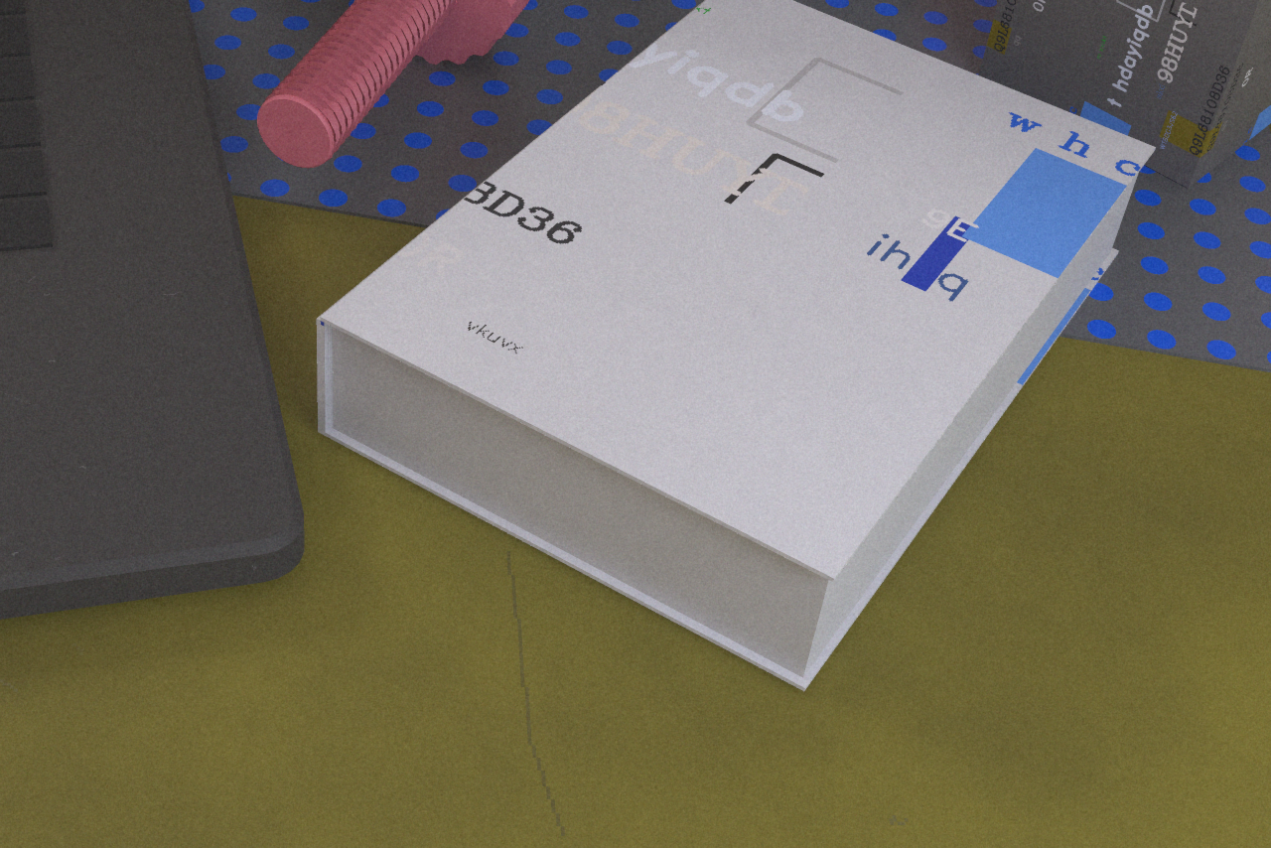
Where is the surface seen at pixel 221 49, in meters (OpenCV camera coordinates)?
(-0.109, -0.099, 0.504)

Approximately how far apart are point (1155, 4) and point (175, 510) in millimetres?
277

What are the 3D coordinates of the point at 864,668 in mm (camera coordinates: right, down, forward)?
(45, 48, 375)

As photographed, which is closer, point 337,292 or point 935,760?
point 935,760

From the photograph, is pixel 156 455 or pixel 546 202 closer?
pixel 156 455

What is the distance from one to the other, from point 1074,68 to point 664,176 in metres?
0.14

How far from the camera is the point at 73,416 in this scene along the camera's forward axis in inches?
15.13

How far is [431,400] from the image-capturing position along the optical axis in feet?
1.25

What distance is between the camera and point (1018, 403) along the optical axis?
0.44m

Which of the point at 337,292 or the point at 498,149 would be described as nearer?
the point at 337,292

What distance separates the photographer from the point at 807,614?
0.36 metres

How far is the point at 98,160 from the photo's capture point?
0.45 meters

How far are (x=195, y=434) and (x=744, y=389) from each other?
0.11 meters

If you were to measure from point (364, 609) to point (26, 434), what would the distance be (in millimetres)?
76

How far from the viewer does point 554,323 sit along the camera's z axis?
38.9cm

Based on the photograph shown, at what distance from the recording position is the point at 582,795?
0.35 m

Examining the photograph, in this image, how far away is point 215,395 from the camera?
0.39 metres

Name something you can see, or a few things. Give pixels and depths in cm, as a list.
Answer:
- book (735, 319): 39.6 cm
